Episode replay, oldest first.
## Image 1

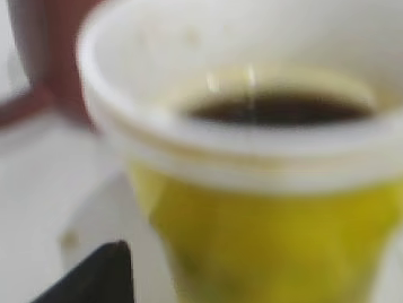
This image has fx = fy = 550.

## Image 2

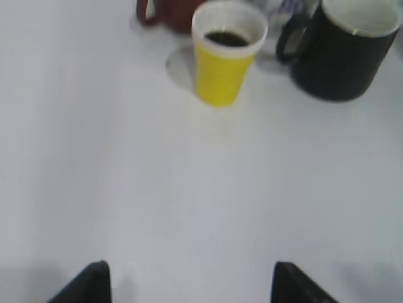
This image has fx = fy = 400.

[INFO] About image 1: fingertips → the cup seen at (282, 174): 5.5 cm.
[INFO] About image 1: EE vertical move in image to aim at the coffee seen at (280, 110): Up.
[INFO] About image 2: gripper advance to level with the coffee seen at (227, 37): 33.3 cm.
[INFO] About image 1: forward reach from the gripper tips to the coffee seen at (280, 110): 2.3 cm.
